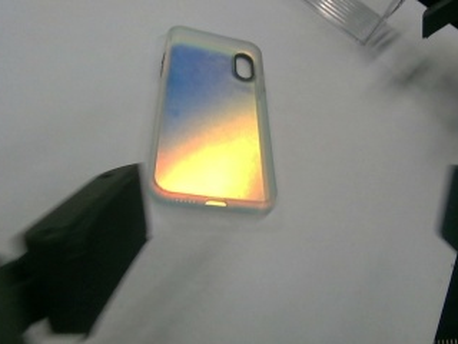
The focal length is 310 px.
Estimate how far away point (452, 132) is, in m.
0.312
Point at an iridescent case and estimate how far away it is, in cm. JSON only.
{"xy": [212, 171], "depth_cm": 19.0}
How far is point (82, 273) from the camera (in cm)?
6.0
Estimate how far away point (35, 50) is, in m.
0.191
